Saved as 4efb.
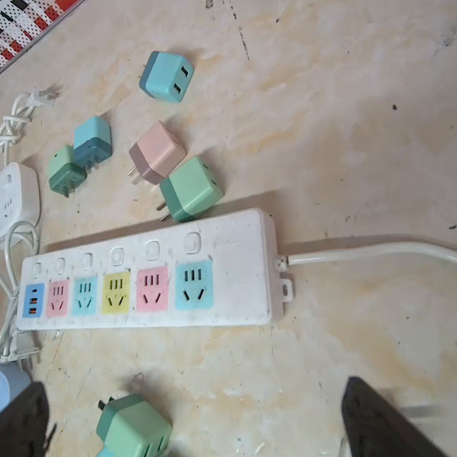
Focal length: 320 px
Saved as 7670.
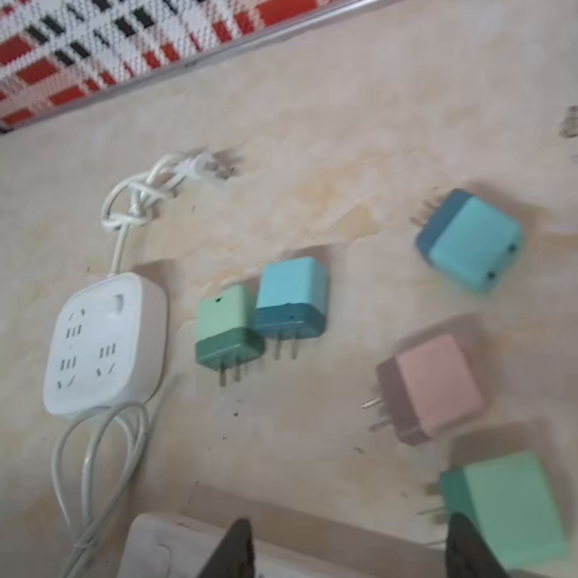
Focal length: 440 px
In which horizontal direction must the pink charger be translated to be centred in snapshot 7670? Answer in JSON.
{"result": "left"}
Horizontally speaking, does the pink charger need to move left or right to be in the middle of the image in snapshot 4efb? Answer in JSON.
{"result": "right"}
